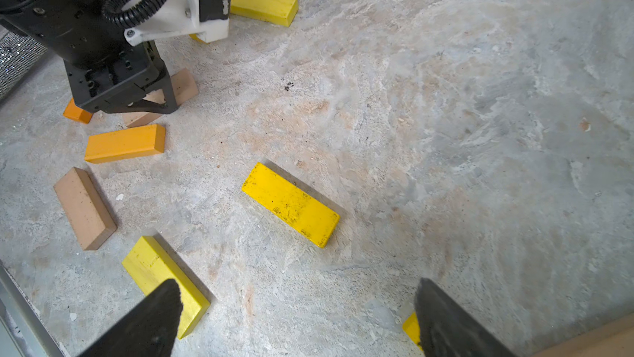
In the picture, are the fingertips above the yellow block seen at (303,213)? no
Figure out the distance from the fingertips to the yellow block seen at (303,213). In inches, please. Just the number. 5.0
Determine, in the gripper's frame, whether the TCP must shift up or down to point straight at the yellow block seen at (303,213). down
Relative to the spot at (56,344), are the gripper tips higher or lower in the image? higher
